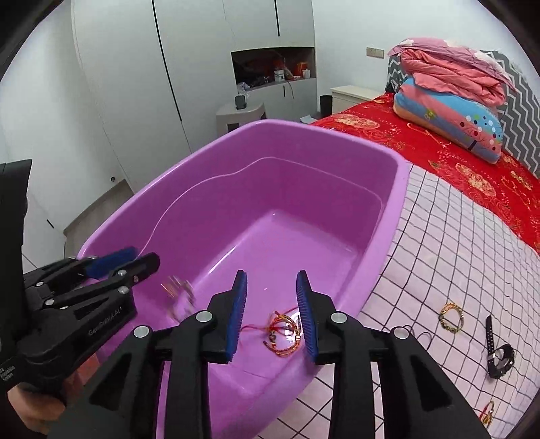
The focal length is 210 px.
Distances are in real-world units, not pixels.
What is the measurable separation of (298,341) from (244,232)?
0.218 meters

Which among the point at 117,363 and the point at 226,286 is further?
the point at 226,286

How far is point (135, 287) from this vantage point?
0.770ft

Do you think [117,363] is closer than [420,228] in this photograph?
Yes

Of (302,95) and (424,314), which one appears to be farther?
(302,95)

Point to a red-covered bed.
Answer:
(449, 149)

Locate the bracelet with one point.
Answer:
(451, 317)

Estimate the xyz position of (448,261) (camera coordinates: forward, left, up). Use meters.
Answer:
(0.301, -0.359, -0.063)

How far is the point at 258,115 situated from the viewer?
114.7cm

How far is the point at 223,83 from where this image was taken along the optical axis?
4.041 feet

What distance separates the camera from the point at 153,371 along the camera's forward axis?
0.055 metres

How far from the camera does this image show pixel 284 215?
0.409 metres

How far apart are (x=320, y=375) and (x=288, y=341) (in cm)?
6.8

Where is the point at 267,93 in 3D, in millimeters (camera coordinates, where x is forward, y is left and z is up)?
(1544, 35, 1206)

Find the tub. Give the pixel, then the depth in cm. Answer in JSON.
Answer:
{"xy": [398, 176], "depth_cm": 18.0}

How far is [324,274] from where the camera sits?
12.79 inches

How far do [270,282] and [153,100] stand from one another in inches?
53.28

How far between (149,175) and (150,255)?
142.6 centimetres

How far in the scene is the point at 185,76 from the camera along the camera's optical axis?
101.7 cm

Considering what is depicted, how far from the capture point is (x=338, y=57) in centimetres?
144.7
